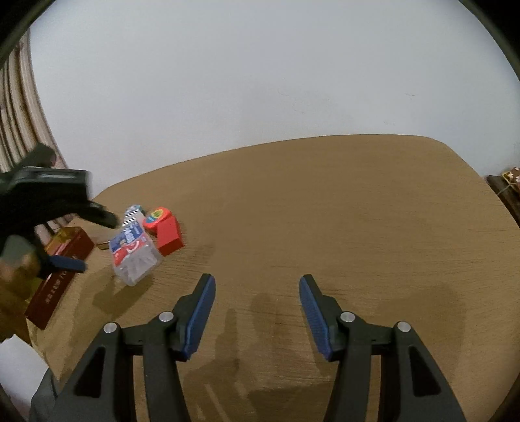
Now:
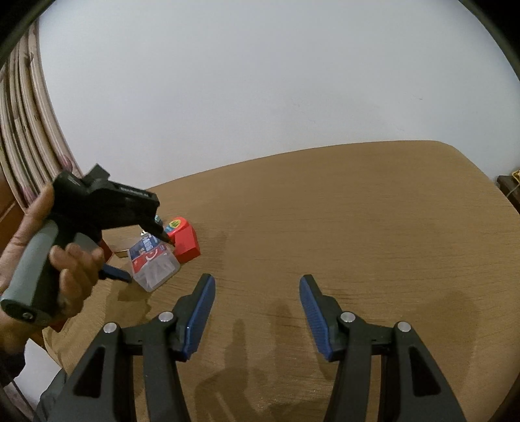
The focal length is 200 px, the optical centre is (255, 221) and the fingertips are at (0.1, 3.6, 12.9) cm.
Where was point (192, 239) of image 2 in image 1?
[175, 230]
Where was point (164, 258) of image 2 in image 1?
[146, 250]
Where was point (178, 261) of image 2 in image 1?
[161, 253]
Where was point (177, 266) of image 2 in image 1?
[160, 259]
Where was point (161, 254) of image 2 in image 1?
[142, 245]
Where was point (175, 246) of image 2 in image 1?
[158, 238]
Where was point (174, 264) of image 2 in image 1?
[156, 257]
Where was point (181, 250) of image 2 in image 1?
[163, 242]
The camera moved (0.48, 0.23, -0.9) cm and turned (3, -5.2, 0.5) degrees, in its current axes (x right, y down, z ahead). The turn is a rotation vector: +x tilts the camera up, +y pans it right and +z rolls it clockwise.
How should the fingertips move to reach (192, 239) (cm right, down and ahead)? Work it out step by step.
Match in image 1: (175, 230)
Lens distortion: small
Without the rotation = (175, 230) rotated by (-3, 5.2, -0.5) degrees = (195, 241)
Disparity in x = 195 - 192 = 3 px, too small to triangulate
Estimated depth ≈ 29.1 cm
Right of the camera ≈ -9.5 cm
Down from the camera ≈ 2.8 cm
From the fingertips = (right, down, depth) - fingertips = (-9.5, 2.8, 29.1) - (0.1, 3.6, 12.9) = (-9.6, -0.8, 16.2) cm
Between the fingers? no
